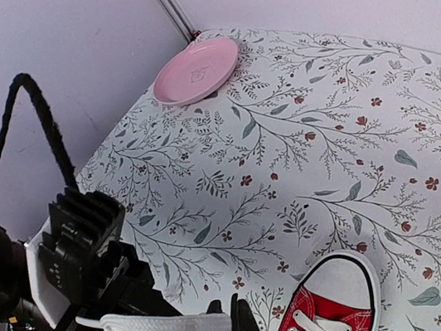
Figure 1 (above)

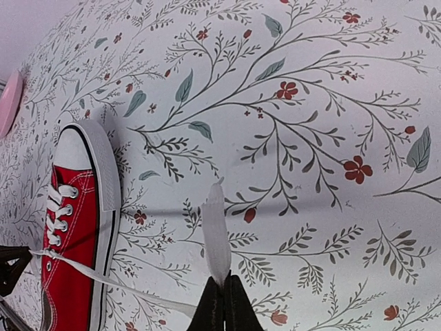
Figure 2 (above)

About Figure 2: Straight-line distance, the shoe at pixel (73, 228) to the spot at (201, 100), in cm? 16.1
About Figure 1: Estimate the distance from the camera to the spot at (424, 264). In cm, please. 21.7
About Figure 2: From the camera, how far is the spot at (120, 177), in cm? 21.6
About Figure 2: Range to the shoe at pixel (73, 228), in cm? 17.6
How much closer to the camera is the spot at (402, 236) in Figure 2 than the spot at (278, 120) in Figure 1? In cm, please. 29.0
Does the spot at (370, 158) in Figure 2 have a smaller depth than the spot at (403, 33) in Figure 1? Yes
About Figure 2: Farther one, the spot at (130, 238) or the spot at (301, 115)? spot at (130, 238)
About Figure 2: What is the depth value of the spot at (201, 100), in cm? 19.1
